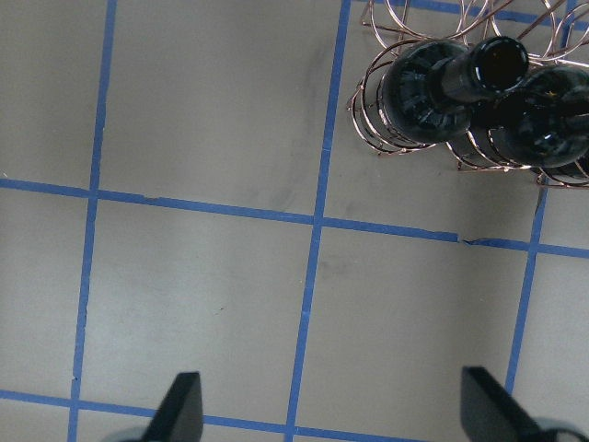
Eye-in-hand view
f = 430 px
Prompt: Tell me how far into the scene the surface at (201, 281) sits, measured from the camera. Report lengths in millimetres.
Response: 467 millimetres

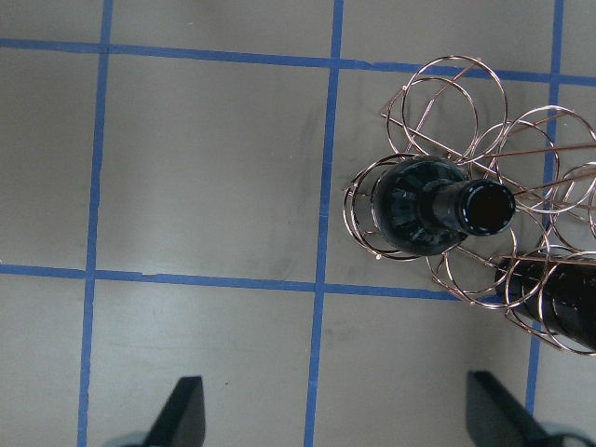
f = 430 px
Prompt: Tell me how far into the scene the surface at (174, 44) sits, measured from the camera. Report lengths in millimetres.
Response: 451 millimetres

